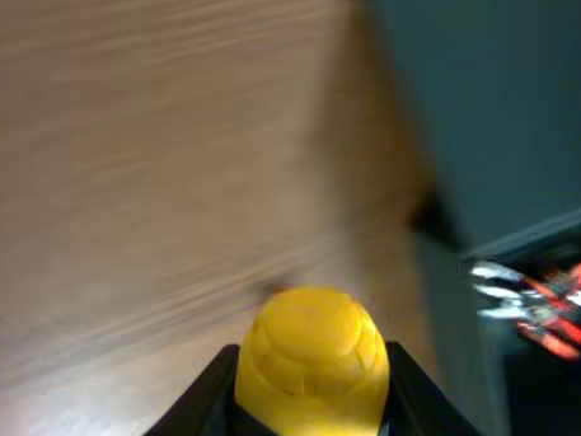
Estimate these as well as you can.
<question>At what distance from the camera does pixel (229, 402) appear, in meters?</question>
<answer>about 0.078 meters</answer>
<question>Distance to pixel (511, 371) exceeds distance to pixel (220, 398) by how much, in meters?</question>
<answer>about 0.266 meters</answer>
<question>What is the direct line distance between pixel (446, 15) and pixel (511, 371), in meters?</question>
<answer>about 0.286 meters</answer>
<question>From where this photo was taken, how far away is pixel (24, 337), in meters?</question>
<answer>about 0.267 meters</answer>
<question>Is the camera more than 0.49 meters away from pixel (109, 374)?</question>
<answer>no</answer>
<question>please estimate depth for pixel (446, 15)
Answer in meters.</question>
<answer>about 0.242 meters</answer>
